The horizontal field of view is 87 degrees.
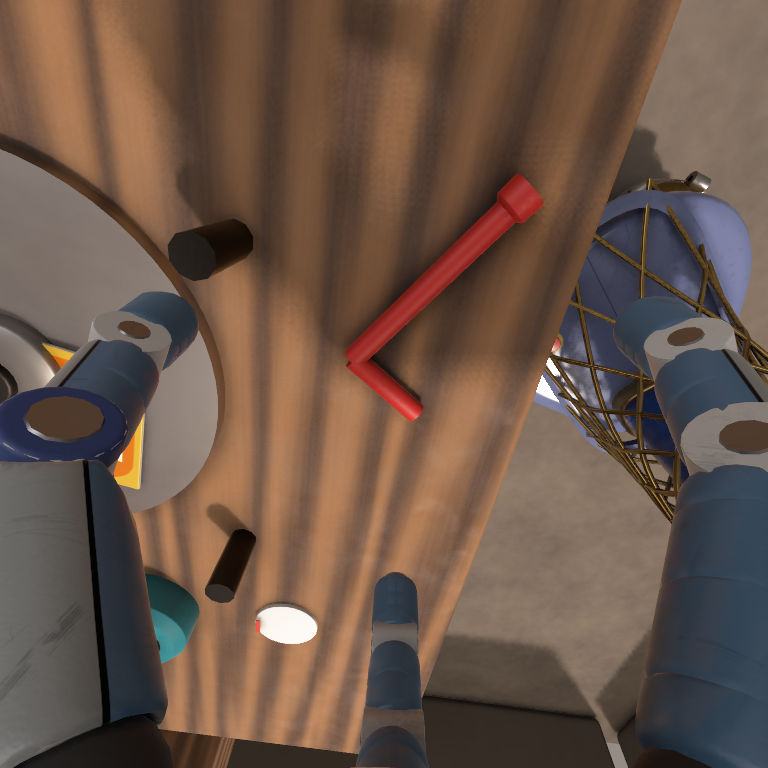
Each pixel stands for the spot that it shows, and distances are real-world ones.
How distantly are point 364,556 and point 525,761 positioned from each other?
2.152m

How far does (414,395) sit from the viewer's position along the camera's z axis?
0.264 metres

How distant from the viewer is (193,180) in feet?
0.687

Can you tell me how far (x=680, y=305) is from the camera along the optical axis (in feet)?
0.329

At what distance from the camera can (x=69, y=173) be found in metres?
0.211

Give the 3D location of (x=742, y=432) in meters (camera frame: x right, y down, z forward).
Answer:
(0.056, 0.008, 0.063)

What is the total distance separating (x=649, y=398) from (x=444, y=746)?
1.856m

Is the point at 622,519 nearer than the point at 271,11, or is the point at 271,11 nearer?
the point at 271,11

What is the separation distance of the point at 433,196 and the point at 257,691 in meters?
0.536

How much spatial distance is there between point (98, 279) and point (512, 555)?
5.033 ft

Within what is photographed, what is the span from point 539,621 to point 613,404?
1.215m

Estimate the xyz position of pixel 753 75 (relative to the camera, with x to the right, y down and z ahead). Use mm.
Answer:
(724, -604, 785)

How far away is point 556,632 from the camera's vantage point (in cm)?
165.1

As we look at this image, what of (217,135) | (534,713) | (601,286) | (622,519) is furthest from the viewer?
(534,713)

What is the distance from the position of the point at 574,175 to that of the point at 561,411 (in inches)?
29.26

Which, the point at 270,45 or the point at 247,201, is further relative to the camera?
the point at 247,201

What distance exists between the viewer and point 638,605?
154.7 centimetres

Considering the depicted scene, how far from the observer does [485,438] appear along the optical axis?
0.277 m

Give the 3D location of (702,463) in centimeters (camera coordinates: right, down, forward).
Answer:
(5.0, 1.2, 6.3)

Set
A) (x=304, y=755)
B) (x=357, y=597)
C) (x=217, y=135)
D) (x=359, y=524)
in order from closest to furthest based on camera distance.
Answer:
1. (x=217, y=135)
2. (x=359, y=524)
3. (x=357, y=597)
4. (x=304, y=755)

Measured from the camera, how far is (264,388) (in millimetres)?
267

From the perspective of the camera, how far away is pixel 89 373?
7.7 centimetres
